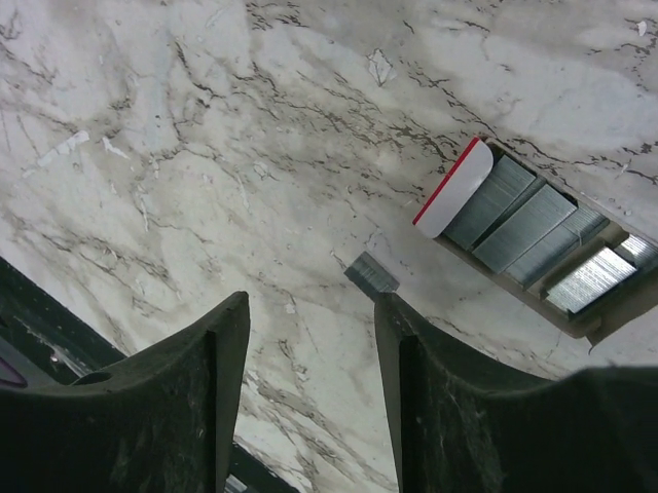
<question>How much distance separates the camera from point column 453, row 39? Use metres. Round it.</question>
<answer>The z-distance from the camera to point column 453, row 39 is 0.12 m.</answer>
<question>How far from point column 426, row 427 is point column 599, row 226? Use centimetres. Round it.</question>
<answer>The vector from point column 599, row 226 to point column 426, row 427 has a length of 9 cm.</answer>
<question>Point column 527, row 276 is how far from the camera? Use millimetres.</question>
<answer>In this image, the depth of point column 527, row 276 is roughly 139 mm.</answer>
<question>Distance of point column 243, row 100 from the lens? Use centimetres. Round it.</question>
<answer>Seen from the camera, point column 243, row 100 lies at a depth of 17 cm.</answer>
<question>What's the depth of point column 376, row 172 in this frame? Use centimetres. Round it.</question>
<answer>Measured from the camera, point column 376, row 172 is 16 cm away.</answer>
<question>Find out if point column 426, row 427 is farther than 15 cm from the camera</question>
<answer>No</answer>
